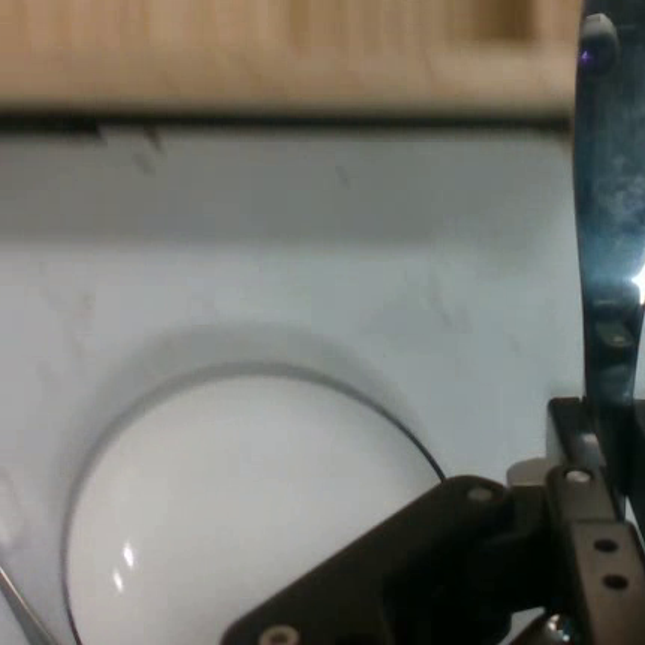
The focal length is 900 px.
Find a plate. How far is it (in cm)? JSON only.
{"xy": [217, 502], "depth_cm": 41.3}
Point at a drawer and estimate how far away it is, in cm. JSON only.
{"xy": [277, 17], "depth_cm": 39.9}
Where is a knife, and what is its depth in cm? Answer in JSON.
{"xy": [627, 151], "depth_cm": 16.4}
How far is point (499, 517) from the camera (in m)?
0.131
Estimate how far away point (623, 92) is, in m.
0.160
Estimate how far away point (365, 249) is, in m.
0.407
